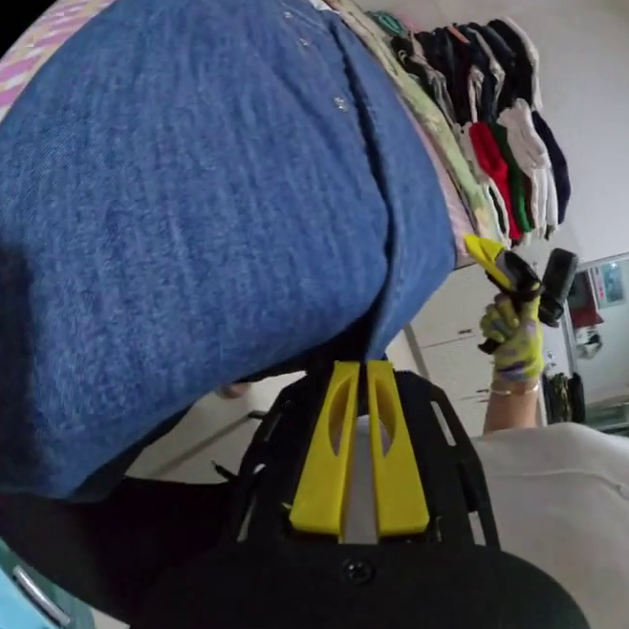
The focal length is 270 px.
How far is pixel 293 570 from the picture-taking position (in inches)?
1.55

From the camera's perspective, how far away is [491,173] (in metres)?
0.56

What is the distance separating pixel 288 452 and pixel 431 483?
0.142 feet

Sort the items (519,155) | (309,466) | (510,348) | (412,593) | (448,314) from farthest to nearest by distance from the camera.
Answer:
(448,314) > (519,155) > (510,348) > (309,466) > (412,593)

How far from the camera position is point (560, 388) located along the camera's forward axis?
1.15m

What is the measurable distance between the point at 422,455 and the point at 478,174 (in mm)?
764

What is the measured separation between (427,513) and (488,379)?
5.810 ft

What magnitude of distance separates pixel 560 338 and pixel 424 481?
2115mm

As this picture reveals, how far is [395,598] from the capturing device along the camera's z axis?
3.0 centimetres

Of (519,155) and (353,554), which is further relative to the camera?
(519,155)

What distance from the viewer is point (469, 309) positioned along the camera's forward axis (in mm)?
1431

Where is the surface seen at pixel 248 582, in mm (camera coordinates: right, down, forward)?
(-17, 52, 37)

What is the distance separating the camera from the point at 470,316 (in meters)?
1.44

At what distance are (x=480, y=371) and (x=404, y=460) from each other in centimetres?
174.2

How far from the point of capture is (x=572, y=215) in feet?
3.86

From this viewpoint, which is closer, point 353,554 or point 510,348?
point 353,554

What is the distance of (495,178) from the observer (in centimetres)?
57.0

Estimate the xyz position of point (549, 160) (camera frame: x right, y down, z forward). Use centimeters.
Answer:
(55.2, -43.5, 46.3)

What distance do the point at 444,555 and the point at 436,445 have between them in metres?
0.04

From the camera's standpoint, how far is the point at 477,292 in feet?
4.54

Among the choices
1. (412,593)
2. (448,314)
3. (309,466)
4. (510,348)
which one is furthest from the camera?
(448,314)

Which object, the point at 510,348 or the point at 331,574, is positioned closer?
the point at 331,574

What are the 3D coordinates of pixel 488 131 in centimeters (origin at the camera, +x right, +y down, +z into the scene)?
(43.5, -53.6, 56.1)
